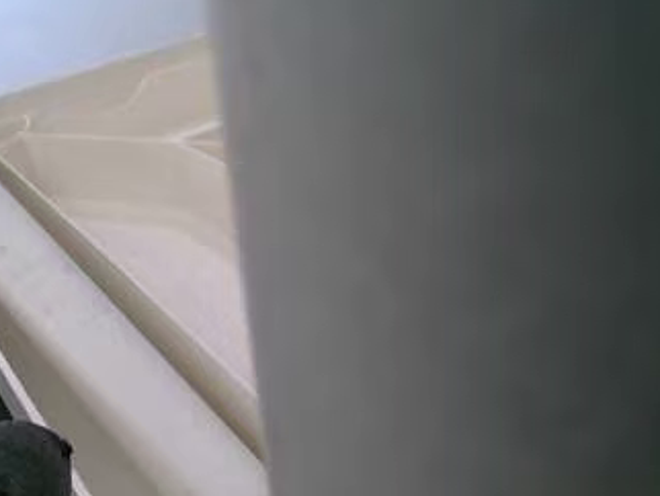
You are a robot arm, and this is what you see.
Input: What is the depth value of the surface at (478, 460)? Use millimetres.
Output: 64 millimetres
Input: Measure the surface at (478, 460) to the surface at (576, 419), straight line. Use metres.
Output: 0.008 metres
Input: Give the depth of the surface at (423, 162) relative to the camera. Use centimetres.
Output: 6.8 centimetres
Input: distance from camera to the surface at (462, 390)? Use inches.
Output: 2.6 inches
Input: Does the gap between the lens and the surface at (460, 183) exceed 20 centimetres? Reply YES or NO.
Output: NO
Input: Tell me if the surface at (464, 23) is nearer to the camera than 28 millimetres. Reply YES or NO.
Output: NO
